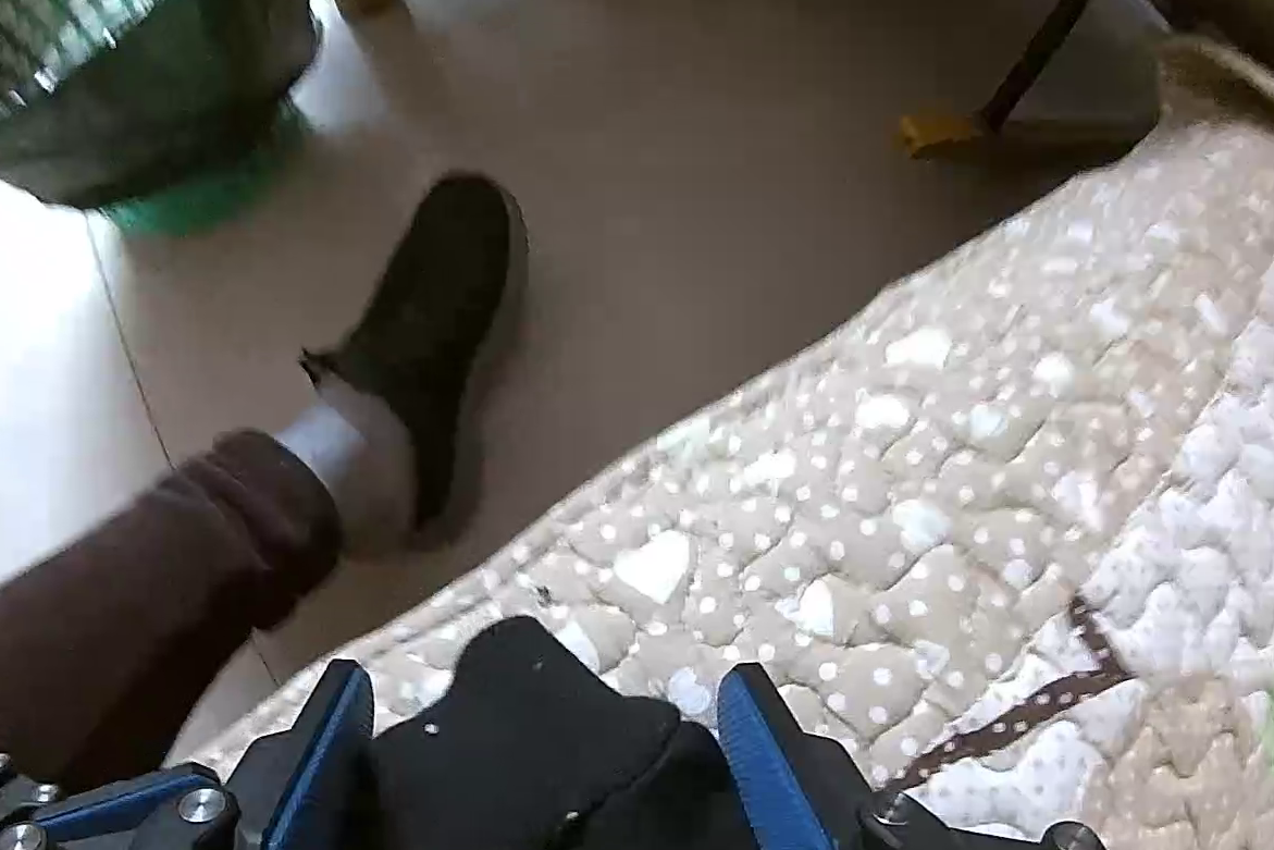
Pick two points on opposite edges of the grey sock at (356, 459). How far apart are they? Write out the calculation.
Real size ≈ 9.3 cm
Endpoints: (317, 393), (404, 538)
Apparent size = sqrt((404 - 317)^2 + (538 - 393)^2) = 169 px
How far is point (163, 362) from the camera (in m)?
0.455
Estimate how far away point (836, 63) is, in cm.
45.7
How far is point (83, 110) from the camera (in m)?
0.251
